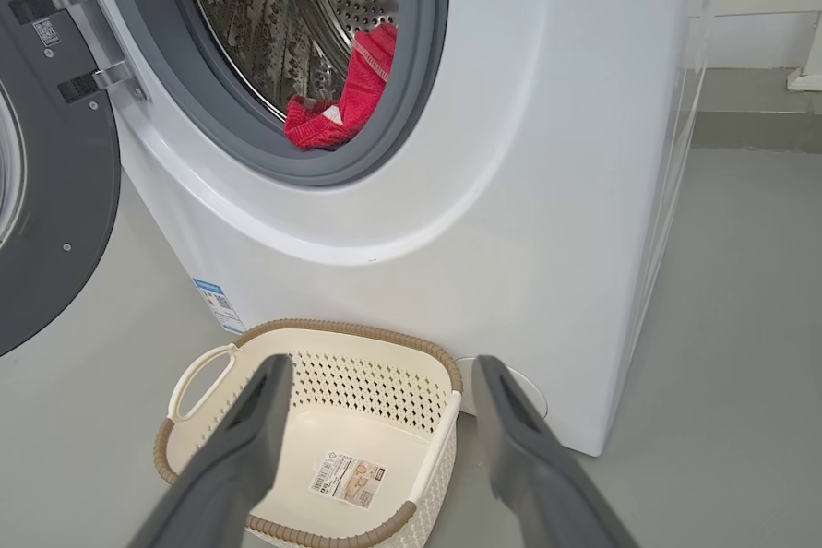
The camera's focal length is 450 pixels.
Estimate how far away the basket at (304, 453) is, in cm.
44.8
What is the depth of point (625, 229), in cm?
27.6
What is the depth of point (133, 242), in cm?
107.3
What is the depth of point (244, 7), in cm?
51.8
